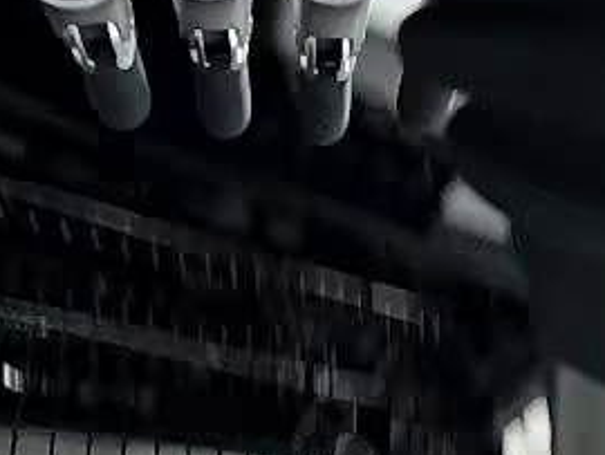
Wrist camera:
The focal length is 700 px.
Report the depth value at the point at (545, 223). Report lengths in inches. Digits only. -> 3
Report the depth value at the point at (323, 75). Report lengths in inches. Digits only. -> 8
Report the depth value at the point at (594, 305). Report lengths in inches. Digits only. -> 3
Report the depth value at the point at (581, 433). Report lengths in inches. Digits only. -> 4
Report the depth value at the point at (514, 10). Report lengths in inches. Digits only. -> 3
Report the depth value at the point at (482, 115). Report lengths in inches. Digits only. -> 3
